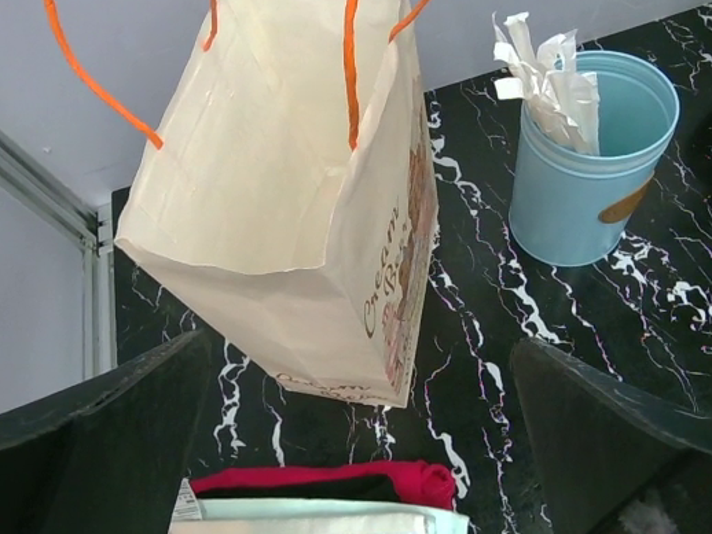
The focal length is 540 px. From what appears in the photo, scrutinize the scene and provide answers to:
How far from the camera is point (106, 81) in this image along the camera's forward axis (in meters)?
0.513

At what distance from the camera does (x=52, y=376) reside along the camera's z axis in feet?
1.711

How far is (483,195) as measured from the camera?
0.546 metres

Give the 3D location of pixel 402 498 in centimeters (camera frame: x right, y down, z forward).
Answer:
(3.4, 17.2, 39.0)

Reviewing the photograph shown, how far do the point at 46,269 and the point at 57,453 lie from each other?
0.561 meters

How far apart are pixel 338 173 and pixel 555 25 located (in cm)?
30.0

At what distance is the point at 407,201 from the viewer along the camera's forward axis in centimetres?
34.8

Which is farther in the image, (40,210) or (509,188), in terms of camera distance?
(40,210)

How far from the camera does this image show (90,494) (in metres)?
0.087

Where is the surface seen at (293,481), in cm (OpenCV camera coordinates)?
(-4.9, 16.7, 41.3)

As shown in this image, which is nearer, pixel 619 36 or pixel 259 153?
pixel 259 153

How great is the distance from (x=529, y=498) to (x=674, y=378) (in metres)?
0.156

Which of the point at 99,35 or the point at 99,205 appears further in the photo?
the point at 99,205

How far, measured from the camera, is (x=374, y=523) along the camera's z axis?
14.04 inches

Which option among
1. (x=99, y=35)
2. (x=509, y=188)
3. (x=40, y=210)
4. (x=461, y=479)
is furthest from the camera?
(x=40, y=210)

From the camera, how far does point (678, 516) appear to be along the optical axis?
7.1 centimetres

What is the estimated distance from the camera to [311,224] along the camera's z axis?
51.8 centimetres

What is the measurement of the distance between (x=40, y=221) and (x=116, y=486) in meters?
0.575

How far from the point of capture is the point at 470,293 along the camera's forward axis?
498 millimetres

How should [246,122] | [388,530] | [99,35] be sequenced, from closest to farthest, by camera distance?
[388,530] → [246,122] → [99,35]

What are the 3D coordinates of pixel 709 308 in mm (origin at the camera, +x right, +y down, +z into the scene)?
(305, 35, 450)

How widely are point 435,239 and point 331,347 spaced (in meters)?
0.239

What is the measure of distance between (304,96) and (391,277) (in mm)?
180
